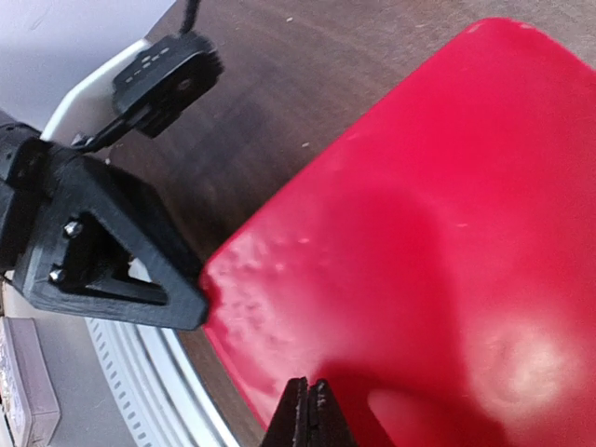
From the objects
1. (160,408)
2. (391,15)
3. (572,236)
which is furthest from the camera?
(160,408)

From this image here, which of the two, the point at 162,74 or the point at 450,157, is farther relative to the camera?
the point at 162,74

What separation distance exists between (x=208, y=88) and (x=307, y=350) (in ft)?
0.437

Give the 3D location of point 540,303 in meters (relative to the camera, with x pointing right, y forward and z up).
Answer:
(0.068, 0.071, -0.023)

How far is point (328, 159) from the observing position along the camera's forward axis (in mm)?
111

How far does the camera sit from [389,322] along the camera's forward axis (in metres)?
0.090

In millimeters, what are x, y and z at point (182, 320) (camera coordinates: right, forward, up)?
(-48, 116, -39)

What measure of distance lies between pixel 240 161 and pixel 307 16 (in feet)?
0.437

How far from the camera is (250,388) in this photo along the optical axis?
0.104 meters

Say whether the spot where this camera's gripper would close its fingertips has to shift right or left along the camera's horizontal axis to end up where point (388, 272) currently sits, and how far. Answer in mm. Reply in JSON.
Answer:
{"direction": "right", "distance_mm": 25}

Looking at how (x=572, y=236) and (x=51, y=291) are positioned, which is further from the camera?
(x=51, y=291)

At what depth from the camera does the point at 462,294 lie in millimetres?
83

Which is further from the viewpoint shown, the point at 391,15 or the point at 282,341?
the point at 391,15

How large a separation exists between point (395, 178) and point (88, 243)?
0.405 ft

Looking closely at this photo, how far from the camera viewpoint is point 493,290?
0.258 ft

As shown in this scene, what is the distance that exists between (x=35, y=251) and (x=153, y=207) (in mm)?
61

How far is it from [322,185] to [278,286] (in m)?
0.038

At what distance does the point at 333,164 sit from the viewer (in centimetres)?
10.9

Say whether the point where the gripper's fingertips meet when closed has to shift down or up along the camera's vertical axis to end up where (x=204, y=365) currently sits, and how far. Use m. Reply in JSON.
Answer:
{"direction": "down", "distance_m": 0.049}

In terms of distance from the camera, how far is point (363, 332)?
9.2 cm

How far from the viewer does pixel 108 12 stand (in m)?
0.323

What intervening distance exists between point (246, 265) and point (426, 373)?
0.072 meters

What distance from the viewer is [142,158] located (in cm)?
28.0

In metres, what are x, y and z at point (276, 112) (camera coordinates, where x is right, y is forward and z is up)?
(-0.019, 0.214, 0.077)

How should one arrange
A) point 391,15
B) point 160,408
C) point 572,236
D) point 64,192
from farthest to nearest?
point 160,408 → point 391,15 → point 64,192 → point 572,236

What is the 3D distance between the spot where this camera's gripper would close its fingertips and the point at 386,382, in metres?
0.026

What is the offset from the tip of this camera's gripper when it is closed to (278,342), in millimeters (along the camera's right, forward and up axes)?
(-10, 11, 13)
